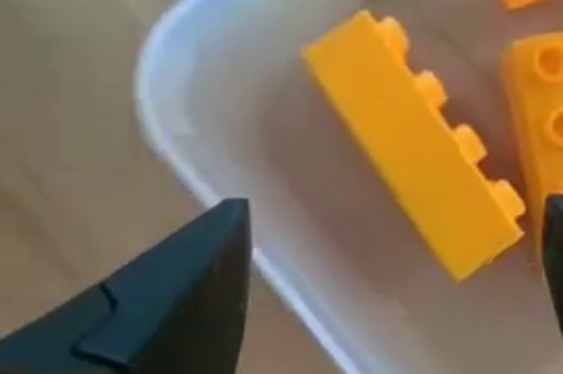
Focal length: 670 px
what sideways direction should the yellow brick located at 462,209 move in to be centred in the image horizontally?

left

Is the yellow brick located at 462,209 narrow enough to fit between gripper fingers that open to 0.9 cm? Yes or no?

no

